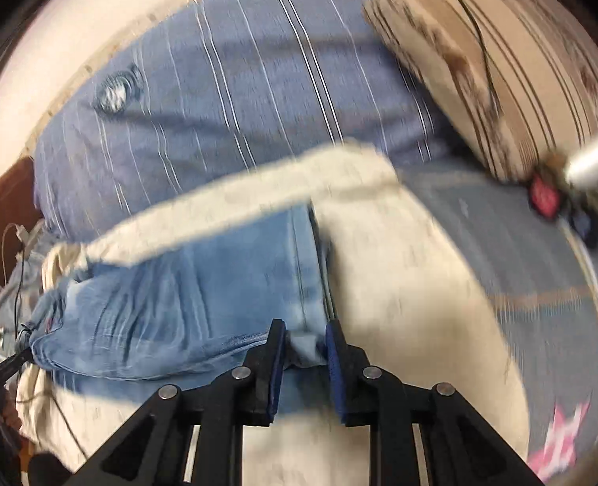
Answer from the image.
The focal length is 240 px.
camera-to-spot at pixel (320, 51) minus camera-to-spot at pixel (358, 203)?
A: 111 millimetres
B: 67 millimetres
C: 41 millimetres
B
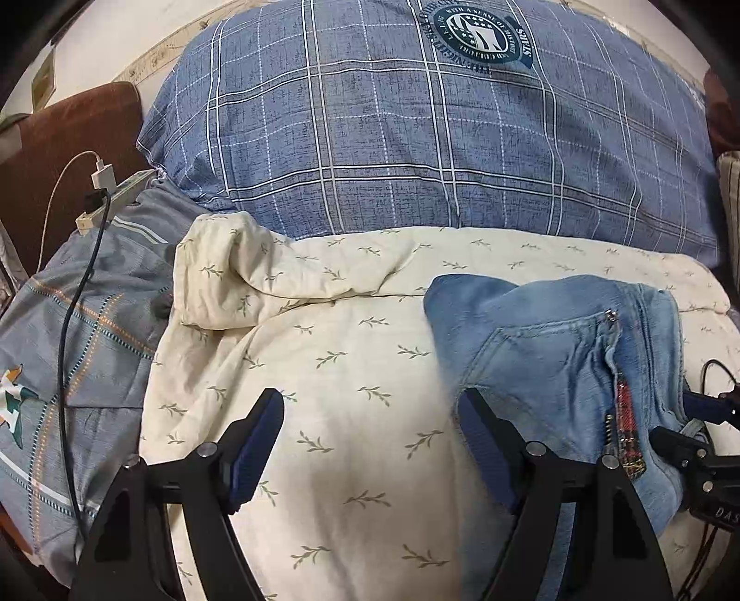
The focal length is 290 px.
camera-to-spot at pixel (144, 406) minus camera-to-spot at pixel (533, 470)?
A: 76 millimetres
B: 177 millimetres
C: 116 millimetres
C
